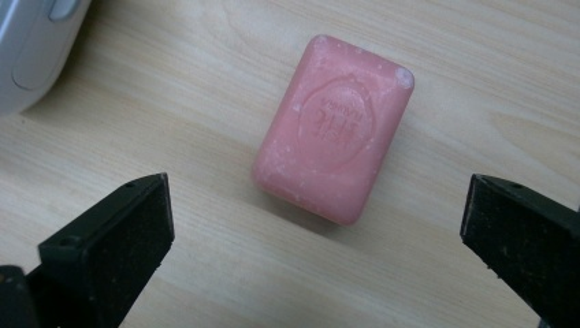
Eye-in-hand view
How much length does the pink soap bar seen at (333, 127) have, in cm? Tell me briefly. 7.5 cm.
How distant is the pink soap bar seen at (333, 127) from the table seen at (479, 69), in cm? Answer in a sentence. I get 9.6 cm.
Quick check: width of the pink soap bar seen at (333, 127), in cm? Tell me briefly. Best guess: 5.2 cm.
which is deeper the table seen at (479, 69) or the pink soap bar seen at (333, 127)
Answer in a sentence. The table, it's more distant.
